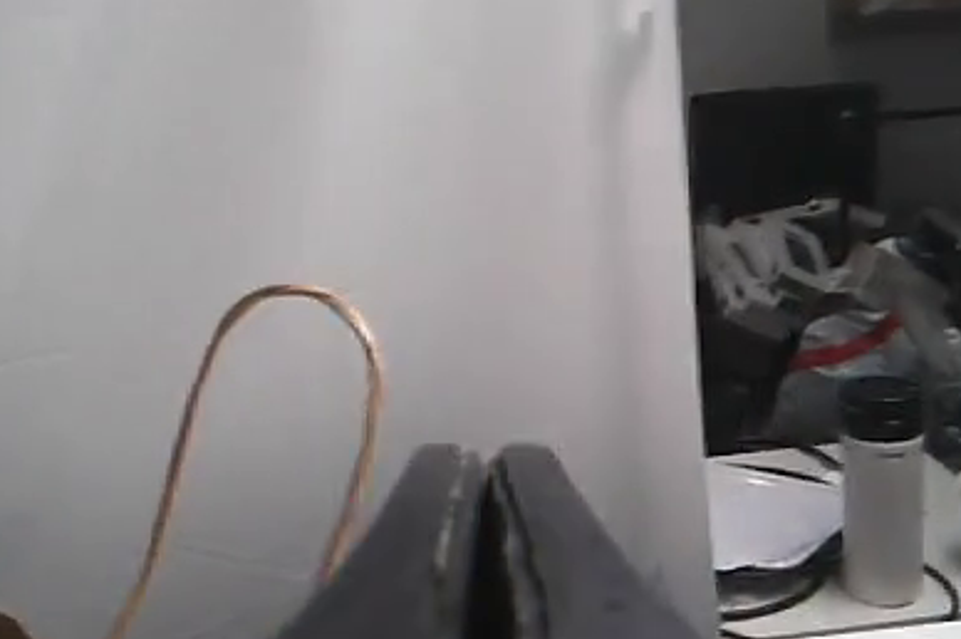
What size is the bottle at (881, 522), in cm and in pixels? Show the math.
Real span ≈ 19.2 cm
Edges: (881, 377), (881, 605)
Span in the image = 605 - 377 = 228 px
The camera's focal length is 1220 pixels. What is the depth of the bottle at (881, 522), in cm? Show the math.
Distance from the camera = focal length * real span / span in the image = 1220 * 19.2 / 228 = 102.7 cm
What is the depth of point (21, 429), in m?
0.93
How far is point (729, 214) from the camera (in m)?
3.33
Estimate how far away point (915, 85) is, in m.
3.28
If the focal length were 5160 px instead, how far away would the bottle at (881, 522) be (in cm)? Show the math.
Distance from the camera = focal length * real span / span in the image = 5160 * 19.2 / 228 = 434.5 cm
